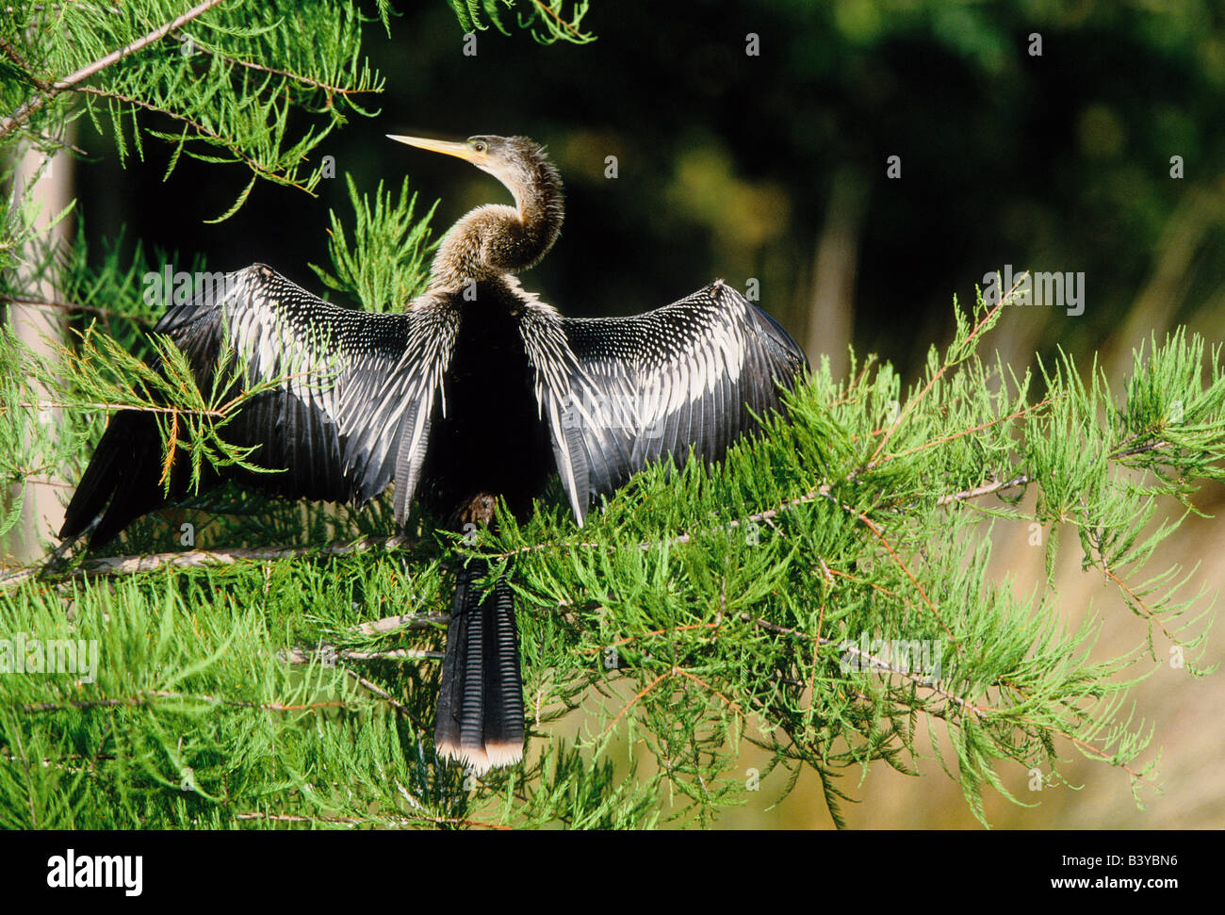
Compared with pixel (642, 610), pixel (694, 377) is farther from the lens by 32 centimeters.
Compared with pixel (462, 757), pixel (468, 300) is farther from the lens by 30 centimeters.
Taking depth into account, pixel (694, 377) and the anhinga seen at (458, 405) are 23 centimeters apart.
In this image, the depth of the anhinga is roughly 137 centimeters.
